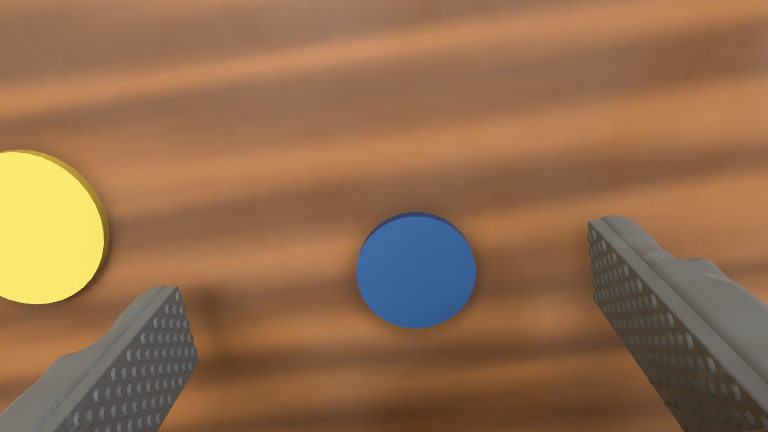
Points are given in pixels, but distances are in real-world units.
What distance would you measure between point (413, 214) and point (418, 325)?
35mm

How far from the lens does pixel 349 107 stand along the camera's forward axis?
7.70 inches

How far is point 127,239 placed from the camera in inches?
8.21

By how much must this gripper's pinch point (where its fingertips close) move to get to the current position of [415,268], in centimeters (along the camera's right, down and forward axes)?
(0.9, -0.5, 1.9)

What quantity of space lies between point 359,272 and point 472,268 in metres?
0.03

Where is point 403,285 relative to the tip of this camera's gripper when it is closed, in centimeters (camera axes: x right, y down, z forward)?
(0.5, 0.0, 2.1)

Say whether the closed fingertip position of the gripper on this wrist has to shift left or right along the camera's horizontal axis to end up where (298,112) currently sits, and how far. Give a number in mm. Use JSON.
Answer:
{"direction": "left", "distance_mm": 25}

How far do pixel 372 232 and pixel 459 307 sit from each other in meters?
0.04

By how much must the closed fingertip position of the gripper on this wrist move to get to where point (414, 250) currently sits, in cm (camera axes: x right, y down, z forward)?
(0.9, -1.1, 1.8)

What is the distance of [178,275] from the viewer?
212mm

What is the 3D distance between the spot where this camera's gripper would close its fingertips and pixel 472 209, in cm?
4.0

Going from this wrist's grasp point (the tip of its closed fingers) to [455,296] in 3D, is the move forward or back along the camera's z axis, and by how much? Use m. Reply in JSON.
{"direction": "forward", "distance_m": 0.021}

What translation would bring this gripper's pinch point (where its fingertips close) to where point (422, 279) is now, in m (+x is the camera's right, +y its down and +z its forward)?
(0.011, -0.002, 0.020)

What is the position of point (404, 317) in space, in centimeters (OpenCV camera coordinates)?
(0.6, 3.1, 20.8)

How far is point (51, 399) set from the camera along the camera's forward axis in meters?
0.13

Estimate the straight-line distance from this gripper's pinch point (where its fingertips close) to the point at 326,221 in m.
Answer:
0.03

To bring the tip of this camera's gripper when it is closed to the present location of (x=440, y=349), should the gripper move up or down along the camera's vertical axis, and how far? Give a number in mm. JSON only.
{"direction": "down", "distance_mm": 22}

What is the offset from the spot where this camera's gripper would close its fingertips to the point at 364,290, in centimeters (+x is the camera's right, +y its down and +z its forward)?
(-0.6, 0.2, 2.1)

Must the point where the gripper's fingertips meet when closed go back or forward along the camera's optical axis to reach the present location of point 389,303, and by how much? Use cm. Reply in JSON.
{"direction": "forward", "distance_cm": 2.2}

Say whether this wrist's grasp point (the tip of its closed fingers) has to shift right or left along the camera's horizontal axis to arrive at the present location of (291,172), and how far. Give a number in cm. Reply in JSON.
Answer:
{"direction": "left", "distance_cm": 2.8}
